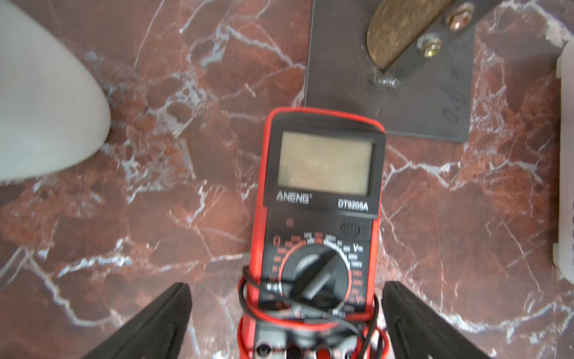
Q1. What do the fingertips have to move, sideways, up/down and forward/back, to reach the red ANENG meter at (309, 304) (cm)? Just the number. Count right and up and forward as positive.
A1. 1.5, -3.5, 1.7

